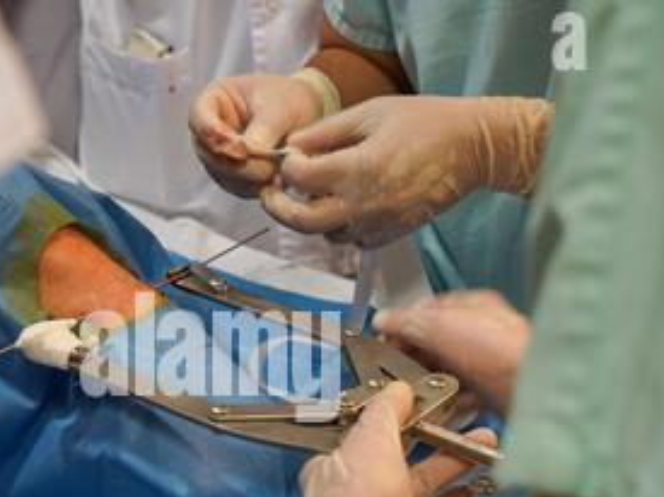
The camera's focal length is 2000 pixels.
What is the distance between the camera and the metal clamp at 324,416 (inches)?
44.6
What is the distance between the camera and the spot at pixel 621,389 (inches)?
29.1
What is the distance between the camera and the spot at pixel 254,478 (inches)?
44.4
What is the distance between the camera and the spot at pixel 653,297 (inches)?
28.8
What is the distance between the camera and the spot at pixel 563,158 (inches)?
29.2
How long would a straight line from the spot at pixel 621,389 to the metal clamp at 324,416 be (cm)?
40.3
